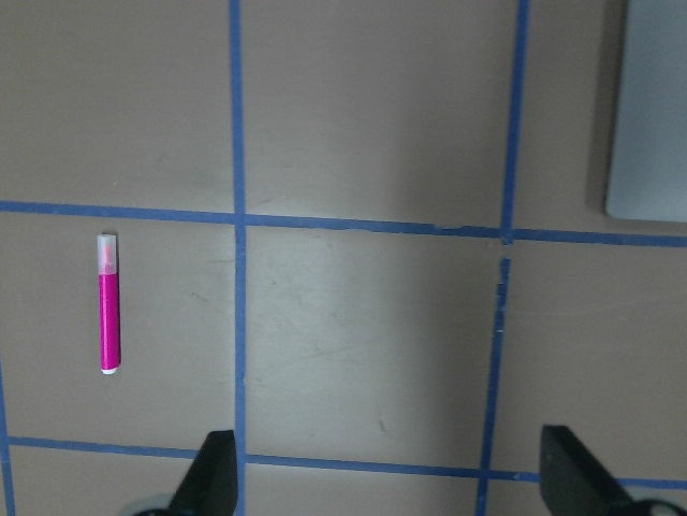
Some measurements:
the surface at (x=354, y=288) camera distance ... 40.5 cm
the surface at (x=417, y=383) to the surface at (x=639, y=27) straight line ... 32.1 cm
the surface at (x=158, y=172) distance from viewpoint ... 39.1 cm
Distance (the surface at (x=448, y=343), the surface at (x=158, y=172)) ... 27.2 cm
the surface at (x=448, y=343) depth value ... 41.4 cm
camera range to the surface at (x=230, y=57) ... 37.1 cm
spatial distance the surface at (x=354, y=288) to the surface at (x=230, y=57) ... 20.1 cm
